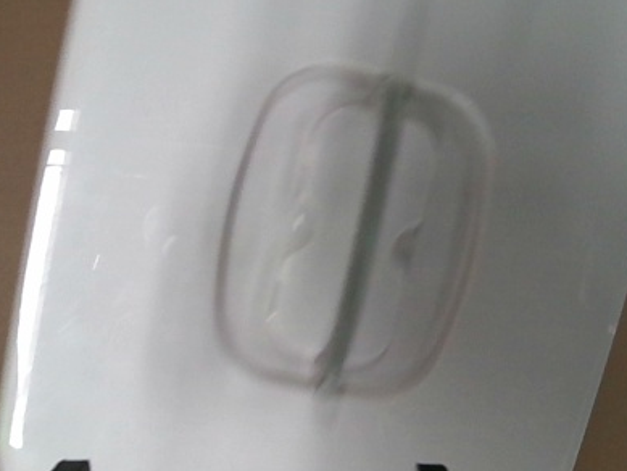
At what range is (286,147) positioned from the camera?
25.9 centimetres

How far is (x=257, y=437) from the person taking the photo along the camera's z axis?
0.822 feet

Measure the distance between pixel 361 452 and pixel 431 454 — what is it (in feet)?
0.10

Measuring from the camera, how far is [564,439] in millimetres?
286

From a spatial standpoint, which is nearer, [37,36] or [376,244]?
[376,244]

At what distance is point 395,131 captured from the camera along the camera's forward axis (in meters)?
0.27

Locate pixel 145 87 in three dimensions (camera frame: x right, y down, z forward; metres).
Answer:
(-0.067, -0.059, 0.248)

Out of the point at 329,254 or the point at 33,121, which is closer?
the point at 329,254

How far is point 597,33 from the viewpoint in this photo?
27.5 cm

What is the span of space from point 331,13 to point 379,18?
0.02 metres

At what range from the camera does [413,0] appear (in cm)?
26.5

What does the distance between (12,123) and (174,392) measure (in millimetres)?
174

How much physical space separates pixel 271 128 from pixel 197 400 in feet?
0.37

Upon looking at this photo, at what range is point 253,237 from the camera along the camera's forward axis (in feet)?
0.82

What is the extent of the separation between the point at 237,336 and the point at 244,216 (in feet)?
0.16

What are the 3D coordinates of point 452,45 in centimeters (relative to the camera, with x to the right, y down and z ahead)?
(5.9, -8.0, 26.8)

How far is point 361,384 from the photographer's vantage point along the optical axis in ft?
0.83

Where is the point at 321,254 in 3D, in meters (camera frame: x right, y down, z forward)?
(0.003, 0.008, 0.259)

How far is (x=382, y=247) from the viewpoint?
10.46 inches

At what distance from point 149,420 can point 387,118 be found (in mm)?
157

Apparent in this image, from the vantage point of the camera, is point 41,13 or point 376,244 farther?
point 41,13
